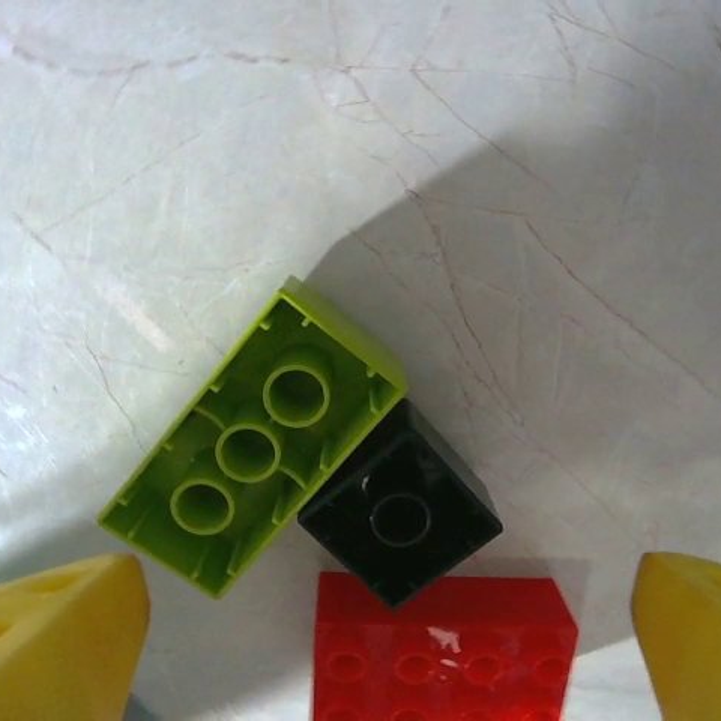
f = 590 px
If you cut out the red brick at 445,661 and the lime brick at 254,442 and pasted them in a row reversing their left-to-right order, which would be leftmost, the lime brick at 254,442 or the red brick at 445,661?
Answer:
the red brick
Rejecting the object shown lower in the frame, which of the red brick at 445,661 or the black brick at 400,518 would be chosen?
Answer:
the black brick
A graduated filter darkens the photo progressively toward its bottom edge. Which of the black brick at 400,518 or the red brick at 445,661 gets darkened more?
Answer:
the red brick
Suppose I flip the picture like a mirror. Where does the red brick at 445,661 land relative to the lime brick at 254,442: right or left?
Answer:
left
